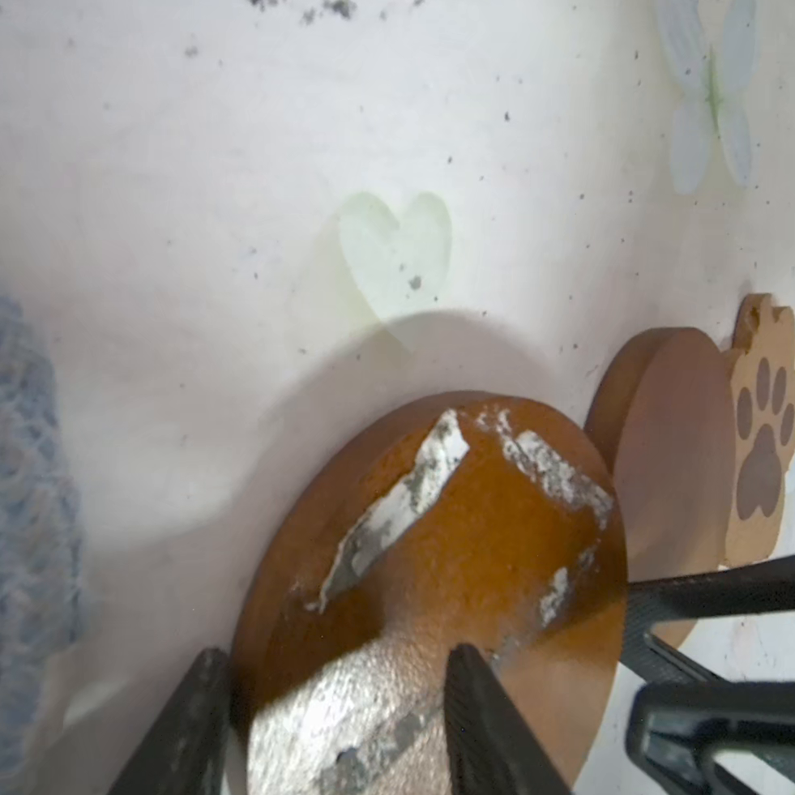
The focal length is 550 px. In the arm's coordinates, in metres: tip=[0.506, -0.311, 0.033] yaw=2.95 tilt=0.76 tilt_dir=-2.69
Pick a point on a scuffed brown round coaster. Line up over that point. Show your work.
Scuffed brown round coaster: pixel (425, 544)
Going straight down, the gripper lands at: (330, 682)
Error right in the image ≈ 0.021 m
Error up in the image ≈ 0.019 m
Image right, in the arm's axes = (cos(yaw), sin(yaw)) = (cos(2.95), sin(2.95)) = (-0.982, 0.190)
Image up, in the arm's axes = (-sin(yaw), cos(yaw)) = (-0.190, -0.982)
Move = error right × image right + error up × image up = 0.021 × (-0.982, 0.190) + 0.019 × (-0.190, -0.982) = (-0.024, -0.015) m
New position = tip + move = (0.506, -0.311) + (-0.024, -0.015) = (0.482, -0.326) m
Distance to move = √((-0.024)² + (-0.015)²) = 0.028 m
Lined up to begin with (within 0.02 m)? 0.028 ≥ 0.02, so no
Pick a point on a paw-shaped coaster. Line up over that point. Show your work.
Paw-shaped coaster: pixel (763, 442)
Going straight down, the gripper lands at: (330, 682)
Error right in the image ≈ 0.268 m
Error up in the image ≈ 0.012 m
Image right, in the arm's axes = (cos(yaw), sin(yaw)) = (cos(2.95), sin(2.95)) = (-0.982, 0.190)
Image up, in the arm's axes = (-sin(yaw), cos(yaw)) = (-0.190, -0.982)
Move = error right × image right + error up × image up = 0.268 × (-0.982, 0.190) + 0.012 × (-0.190, -0.982) = (-0.265, 0.039) m
New position = tip + move = (0.506, -0.311) + (-0.265, 0.039) = (0.241, -0.272) m
Distance to move = √((-0.265)² + 0.039²) = 0.268 m
Lined up to begin with (within 0.02 m)? 0.268 ≥ 0.02, so no
